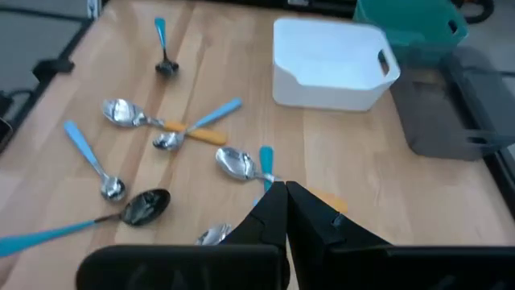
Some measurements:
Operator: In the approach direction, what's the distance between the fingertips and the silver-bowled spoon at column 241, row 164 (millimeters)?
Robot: 229 millimeters
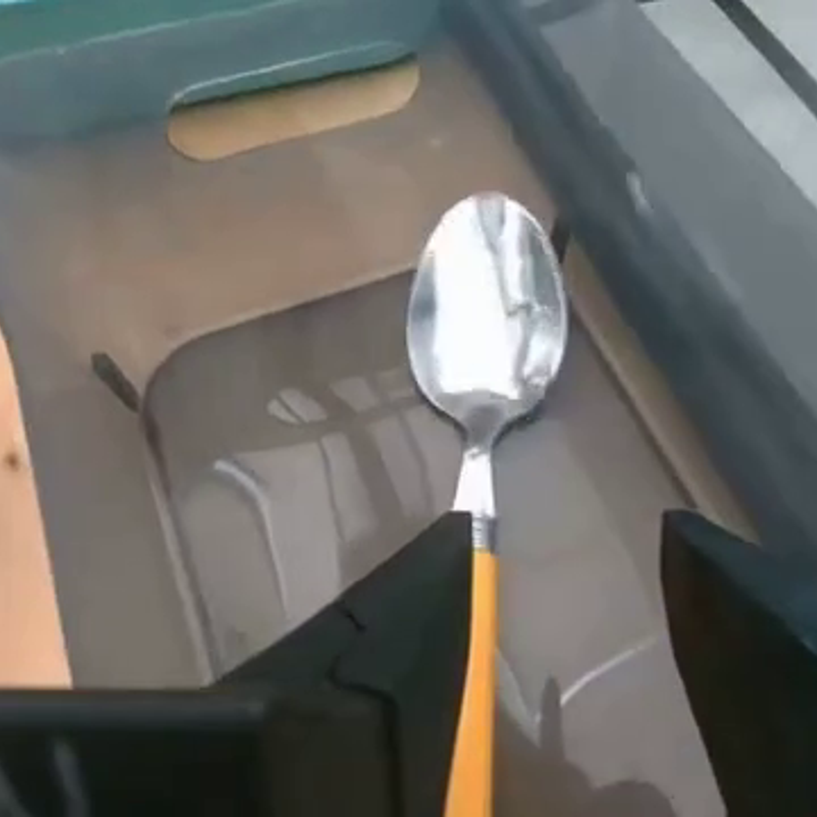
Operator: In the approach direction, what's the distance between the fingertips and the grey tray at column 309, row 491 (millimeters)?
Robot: 65 millimeters
